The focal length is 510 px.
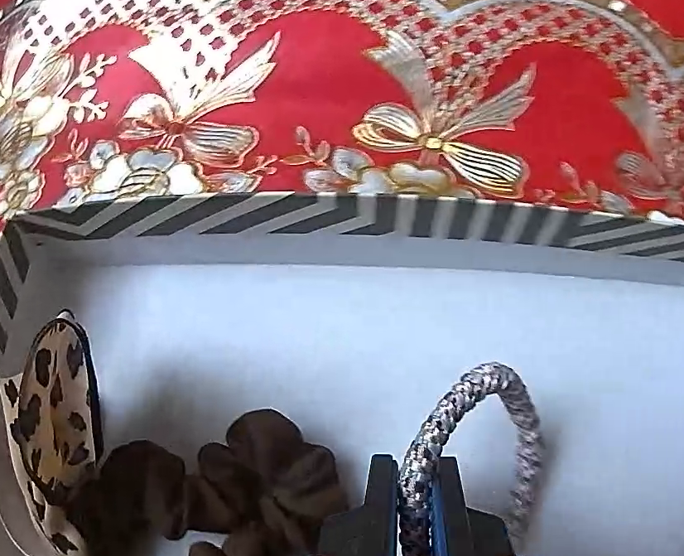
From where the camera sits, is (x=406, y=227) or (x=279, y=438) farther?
(x=406, y=227)

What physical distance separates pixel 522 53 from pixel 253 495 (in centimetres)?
19.6

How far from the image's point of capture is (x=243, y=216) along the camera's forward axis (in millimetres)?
148

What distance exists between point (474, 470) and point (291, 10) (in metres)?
0.197

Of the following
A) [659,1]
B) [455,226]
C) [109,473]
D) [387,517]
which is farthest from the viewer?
[659,1]

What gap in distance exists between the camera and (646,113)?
0.192 m

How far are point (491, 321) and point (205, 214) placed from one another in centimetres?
9.5

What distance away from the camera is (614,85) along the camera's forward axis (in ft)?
0.632

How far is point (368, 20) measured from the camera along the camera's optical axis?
20.0 centimetres

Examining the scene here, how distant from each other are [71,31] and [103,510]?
0.230 metres

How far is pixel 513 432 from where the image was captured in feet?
0.464

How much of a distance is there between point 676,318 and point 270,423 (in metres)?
0.145

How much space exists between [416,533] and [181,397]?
0.084 meters

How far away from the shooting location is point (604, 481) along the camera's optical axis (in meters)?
0.133

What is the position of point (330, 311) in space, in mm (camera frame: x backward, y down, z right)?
(-161, 11, -4)

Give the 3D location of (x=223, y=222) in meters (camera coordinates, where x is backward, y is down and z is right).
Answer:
(-0.150, -0.017, -0.036)

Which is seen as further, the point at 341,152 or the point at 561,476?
the point at 341,152

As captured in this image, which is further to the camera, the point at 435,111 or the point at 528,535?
the point at 435,111

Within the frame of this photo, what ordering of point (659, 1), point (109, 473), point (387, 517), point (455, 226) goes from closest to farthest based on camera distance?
point (387, 517), point (109, 473), point (455, 226), point (659, 1)

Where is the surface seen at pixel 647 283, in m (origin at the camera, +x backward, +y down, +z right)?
(-0.163, -0.001, 0.111)

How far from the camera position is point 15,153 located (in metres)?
0.207

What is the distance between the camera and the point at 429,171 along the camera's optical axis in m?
0.191

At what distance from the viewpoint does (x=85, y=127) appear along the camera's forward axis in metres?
0.209
